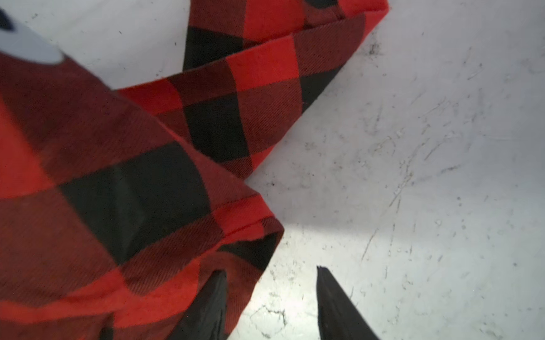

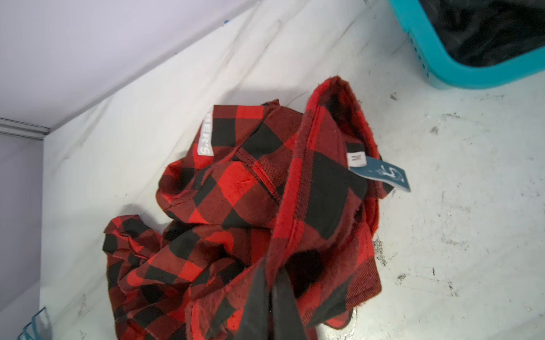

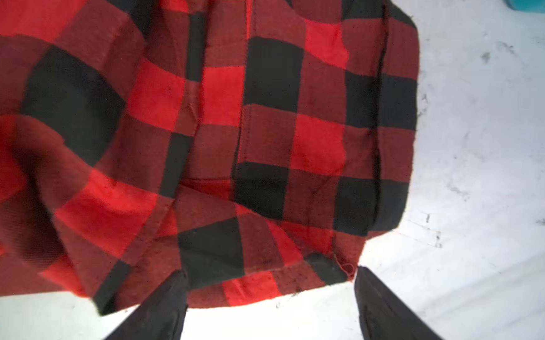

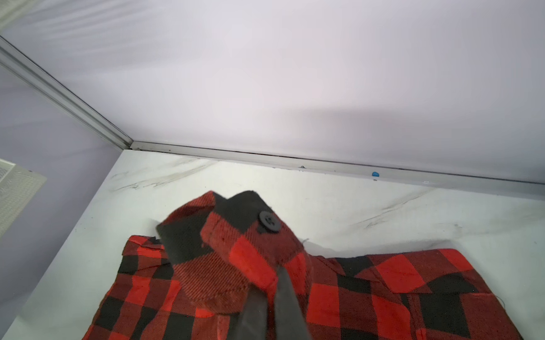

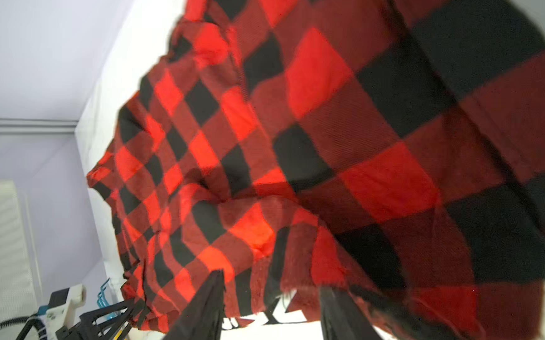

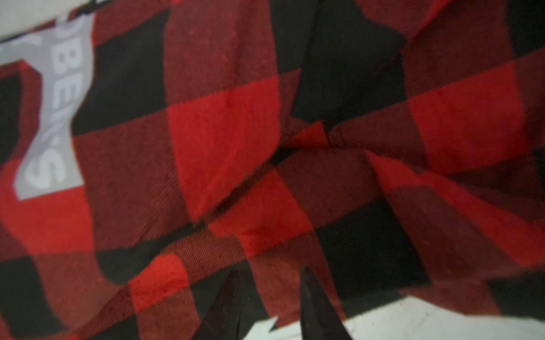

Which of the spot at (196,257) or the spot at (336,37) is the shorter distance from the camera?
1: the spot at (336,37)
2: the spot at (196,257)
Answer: 1
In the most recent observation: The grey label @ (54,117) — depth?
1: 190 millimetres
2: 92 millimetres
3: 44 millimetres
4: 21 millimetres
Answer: 2
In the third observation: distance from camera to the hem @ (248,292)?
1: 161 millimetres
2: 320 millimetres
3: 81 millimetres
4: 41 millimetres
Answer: 1
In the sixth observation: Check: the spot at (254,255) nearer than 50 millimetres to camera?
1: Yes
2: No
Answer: 2
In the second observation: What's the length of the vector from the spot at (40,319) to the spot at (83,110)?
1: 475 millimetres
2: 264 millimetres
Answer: 1
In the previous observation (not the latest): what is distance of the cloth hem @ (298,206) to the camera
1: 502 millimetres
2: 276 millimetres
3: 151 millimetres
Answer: 3
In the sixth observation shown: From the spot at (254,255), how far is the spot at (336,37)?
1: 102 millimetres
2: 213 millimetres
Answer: 1
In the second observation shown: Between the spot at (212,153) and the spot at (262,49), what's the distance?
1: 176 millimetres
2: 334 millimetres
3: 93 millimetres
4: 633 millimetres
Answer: 1
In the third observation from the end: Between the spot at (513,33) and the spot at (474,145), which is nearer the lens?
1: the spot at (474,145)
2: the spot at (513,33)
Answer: 2
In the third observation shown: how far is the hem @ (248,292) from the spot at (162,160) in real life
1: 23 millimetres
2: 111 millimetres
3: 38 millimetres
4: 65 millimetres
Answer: 2
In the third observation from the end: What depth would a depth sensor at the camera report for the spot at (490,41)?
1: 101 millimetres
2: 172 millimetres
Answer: 2
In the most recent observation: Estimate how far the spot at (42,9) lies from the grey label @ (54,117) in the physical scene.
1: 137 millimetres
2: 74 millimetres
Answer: 2
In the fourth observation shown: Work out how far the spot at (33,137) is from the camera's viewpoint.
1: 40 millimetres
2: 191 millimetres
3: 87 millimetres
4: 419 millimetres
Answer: 4
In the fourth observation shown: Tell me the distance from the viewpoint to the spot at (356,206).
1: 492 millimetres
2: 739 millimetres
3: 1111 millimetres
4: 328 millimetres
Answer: 4
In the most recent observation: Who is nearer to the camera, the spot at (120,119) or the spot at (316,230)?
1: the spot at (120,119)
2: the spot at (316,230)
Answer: 1
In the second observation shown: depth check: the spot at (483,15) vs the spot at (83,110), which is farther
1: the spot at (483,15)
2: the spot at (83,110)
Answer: 2
